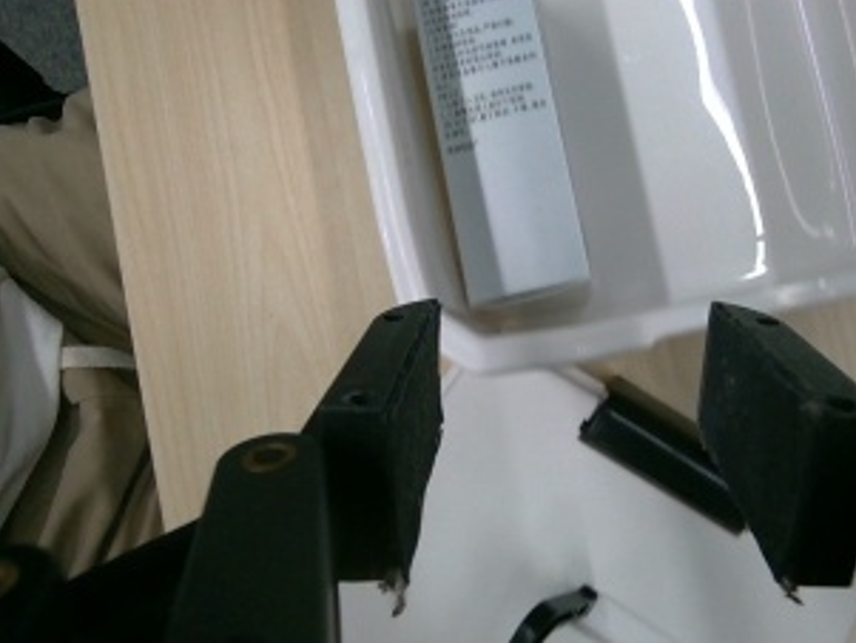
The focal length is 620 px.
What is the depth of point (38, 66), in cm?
102.1
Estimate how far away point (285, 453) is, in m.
0.067
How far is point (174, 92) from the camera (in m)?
0.281
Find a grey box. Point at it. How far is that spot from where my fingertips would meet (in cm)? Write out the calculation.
Where the fingertips would meet: at (560, 337), depth ≈ 11.2 cm
Grey box: at (499, 132), depth ≈ 17.6 cm
Ahead = object depth - fingertip depth = 17.6 - 11.2 = 6.4 cm
Right of the fingertips ≈ -1.2 cm
Down from the fingertips ≈ -5.4 cm
Straight-line distance = √(ahead² + right² + down²) = √(6.4² + (-1.2)² + (-5.4)²) = 8.5 cm
